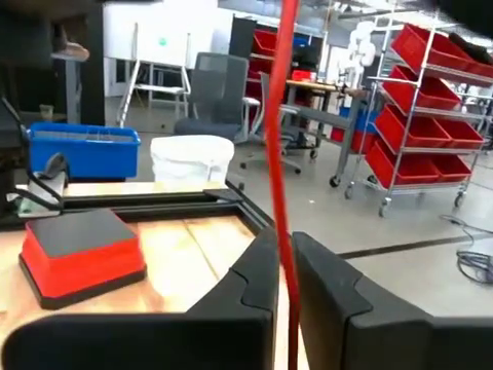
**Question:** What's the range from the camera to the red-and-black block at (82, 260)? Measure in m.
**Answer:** 0.340 m

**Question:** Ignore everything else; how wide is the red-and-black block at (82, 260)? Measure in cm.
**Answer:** 12.4 cm

